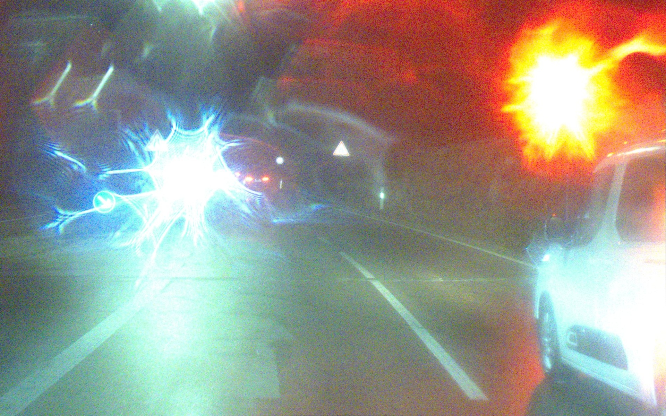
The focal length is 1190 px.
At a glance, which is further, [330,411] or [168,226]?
[168,226]

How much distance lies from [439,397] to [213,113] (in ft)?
110

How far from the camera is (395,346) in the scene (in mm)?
10840

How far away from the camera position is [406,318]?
13.0 meters

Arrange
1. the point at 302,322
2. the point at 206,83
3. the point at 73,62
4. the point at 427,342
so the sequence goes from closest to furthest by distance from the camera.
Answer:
the point at 427,342 < the point at 302,322 < the point at 73,62 < the point at 206,83

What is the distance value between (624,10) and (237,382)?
23.2 meters

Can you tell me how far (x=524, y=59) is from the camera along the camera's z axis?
145 ft

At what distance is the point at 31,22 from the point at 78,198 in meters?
5.10

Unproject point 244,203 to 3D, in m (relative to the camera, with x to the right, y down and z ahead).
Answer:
(-3.02, -0.01, 41.35)

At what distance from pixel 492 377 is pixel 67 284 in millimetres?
25009

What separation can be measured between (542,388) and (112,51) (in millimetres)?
25930

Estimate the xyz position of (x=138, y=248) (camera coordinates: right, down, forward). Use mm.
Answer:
(-5357, 1243, 33204)

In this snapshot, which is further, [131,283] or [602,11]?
[131,283]

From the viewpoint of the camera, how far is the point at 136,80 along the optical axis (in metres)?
40.8

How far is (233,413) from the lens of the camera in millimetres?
7835

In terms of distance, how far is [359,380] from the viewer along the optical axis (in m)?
8.99

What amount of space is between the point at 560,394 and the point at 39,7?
27.0 metres

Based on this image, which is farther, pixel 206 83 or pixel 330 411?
pixel 206 83

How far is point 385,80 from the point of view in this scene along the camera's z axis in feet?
195

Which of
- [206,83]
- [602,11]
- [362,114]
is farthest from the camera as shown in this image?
[362,114]

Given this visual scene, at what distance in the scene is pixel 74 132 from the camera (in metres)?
32.9

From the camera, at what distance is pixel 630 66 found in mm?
32486

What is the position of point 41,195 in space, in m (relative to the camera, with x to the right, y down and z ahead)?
(-7.96, -0.24, 32.75)
